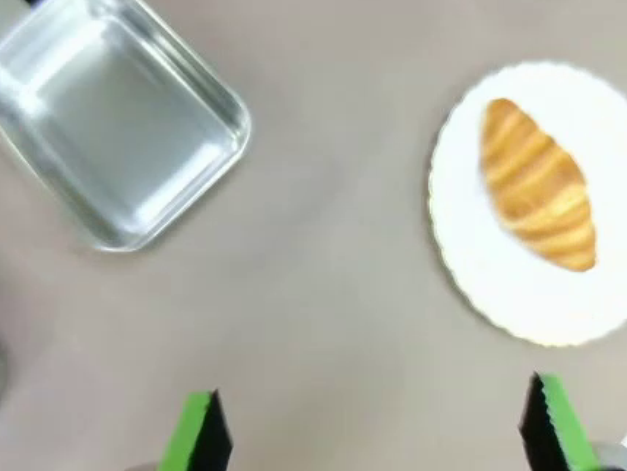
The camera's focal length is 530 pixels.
Prompt: What's the depth of the spot at pixel 585,331 in this frame? In m, please. Format: JSON
Response: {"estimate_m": 0.37}

Prompt: From the spot at pixel 585,331, how far is the spot at pixel 389,95? In m, please. Format: JSON
Response: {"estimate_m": 0.24}

Prompt: How far is the spot at pixel 167,262 from where the picture was taken? In m, please. Format: JSON
Response: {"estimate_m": 0.36}

Prompt: Say the depth of the spot at pixel 219,217. In m, please. Format: JSON
Response: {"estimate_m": 0.37}

Prompt: How far off is the spot at pixel 354,360 from whoever took this picture? In m, please. Format: JSON
Response: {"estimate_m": 0.36}

Prompt: Please report the distance between the lens and the spot at pixel 389,95. In m, please. Format: JSON
Response: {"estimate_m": 0.39}

